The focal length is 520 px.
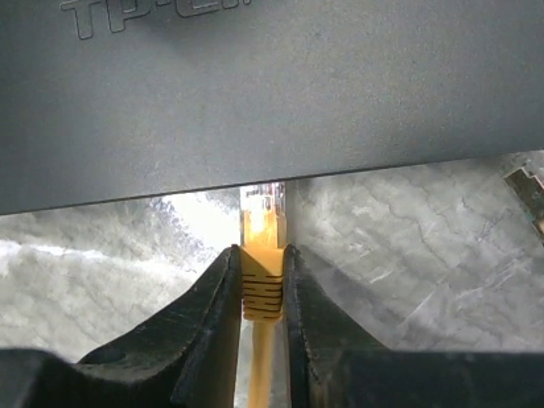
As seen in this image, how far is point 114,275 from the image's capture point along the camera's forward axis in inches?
6.75

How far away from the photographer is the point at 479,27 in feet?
0.38

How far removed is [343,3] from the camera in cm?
12.2

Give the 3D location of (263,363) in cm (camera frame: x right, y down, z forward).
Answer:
(-0.2, 4.6, 15.0)

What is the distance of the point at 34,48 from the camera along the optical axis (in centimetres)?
14.1

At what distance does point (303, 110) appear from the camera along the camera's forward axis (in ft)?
0.42

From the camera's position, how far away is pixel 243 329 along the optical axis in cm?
16.0

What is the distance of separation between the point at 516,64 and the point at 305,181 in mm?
64

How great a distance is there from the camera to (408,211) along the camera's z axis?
0.15 m

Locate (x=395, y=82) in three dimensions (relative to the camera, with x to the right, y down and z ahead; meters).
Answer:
(0.029, -0.029, 0.121)

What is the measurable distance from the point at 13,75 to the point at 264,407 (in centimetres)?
11.8

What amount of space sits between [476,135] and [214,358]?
0.08 metres

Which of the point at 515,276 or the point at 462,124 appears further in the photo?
the point at 515,276

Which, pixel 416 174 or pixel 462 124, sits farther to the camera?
pixel 416 174

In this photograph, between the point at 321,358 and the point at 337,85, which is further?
the point at 337,85

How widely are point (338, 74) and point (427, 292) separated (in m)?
0.07

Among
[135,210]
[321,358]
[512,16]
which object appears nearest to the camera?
[321,358]

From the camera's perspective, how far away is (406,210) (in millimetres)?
146

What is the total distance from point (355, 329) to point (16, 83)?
4.53 inches

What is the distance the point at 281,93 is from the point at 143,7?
43 mm

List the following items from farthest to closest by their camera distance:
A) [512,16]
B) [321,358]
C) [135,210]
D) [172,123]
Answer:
[135,210], [172,123], [512,16], [321,358]

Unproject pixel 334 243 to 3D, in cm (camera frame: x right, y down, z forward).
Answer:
(1.8, 1.2, 15.2)

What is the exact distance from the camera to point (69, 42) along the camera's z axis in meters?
0.14
